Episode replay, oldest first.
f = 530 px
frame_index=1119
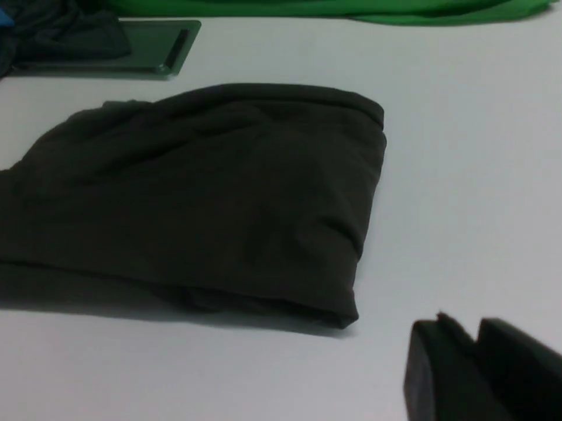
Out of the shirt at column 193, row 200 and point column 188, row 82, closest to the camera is the shirt at column 193, row 200.
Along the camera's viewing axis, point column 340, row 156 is 41.8 cm out.
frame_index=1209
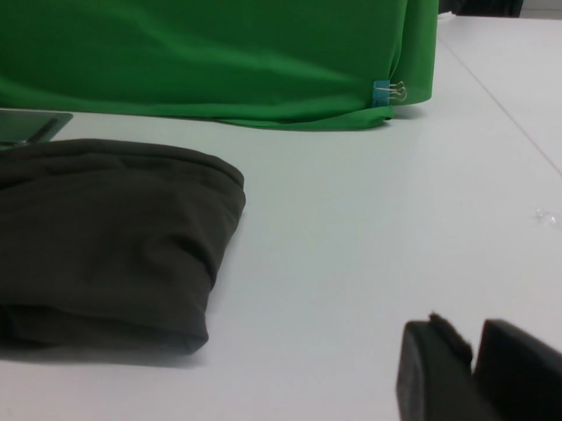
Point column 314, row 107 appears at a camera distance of 65.5 cm.
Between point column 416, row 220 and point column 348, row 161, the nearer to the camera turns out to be point column 416, row 220.
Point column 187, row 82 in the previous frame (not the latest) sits 55.0 cm from the camera.
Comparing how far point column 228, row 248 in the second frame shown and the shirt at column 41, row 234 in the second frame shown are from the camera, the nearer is the shirt at column 41, row 234 in the second frame shown.
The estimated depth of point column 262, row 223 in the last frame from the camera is 43.6 cm.
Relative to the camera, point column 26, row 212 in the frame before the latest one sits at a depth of 40.3 cm.
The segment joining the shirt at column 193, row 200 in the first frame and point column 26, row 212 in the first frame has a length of 13.3 cm.
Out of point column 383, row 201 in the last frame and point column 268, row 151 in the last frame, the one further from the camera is point column 268, row 151 in the last frame.
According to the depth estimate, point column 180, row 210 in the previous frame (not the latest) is 38.6 cm from the camera.
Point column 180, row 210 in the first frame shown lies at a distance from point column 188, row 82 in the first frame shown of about 21.2 cm.
